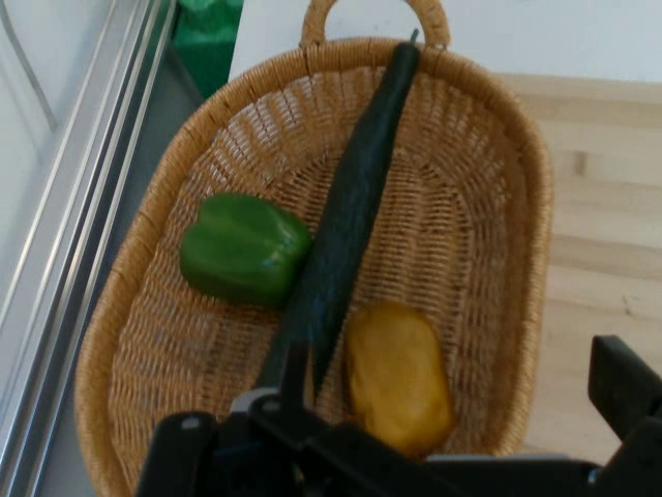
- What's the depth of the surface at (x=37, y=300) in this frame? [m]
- 0.538 m
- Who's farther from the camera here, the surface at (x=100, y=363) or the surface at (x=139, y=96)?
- The surface at (x=139, y=96)
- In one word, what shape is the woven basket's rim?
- Oval
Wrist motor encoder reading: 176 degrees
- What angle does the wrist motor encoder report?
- 176 degrees
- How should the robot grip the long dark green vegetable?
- Gently, around its middle
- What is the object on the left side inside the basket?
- It is a green bell pepper.
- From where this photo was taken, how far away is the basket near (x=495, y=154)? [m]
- 0.439 m
